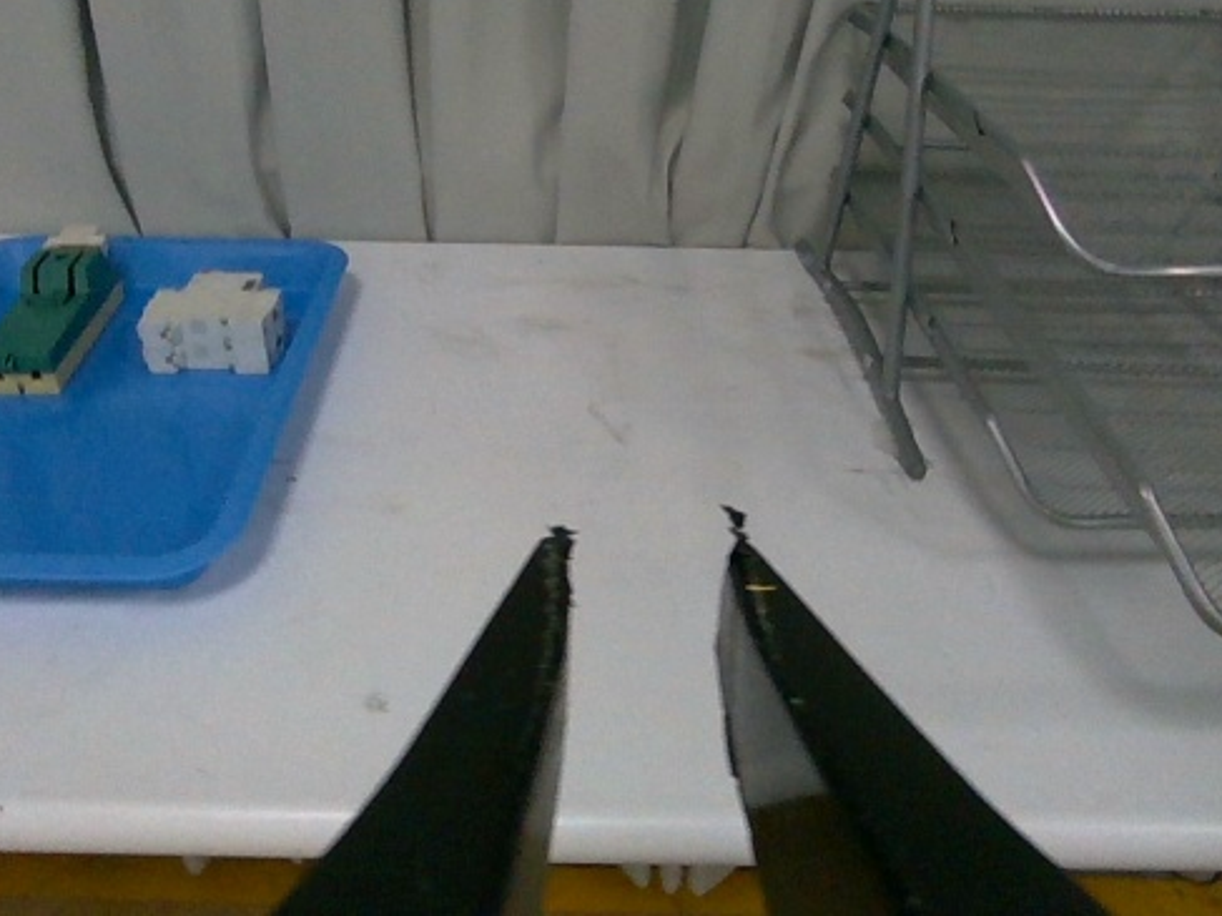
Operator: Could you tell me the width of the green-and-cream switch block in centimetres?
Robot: Roughly 5.3 centimetres
